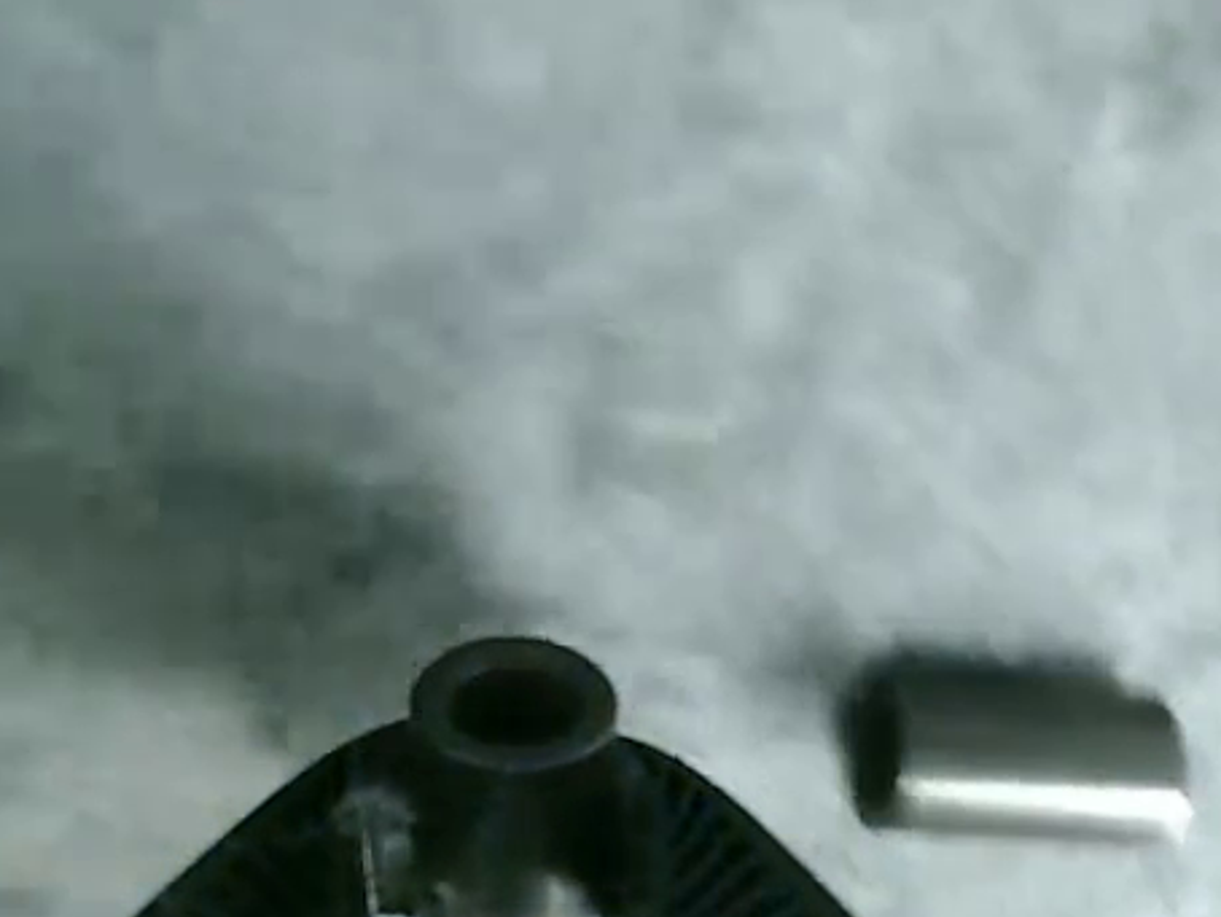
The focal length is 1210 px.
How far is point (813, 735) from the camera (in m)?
0.142
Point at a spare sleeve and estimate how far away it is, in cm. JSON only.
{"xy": [1017, 754], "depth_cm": 12.8}
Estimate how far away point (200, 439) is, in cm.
11.0
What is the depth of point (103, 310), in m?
0.102
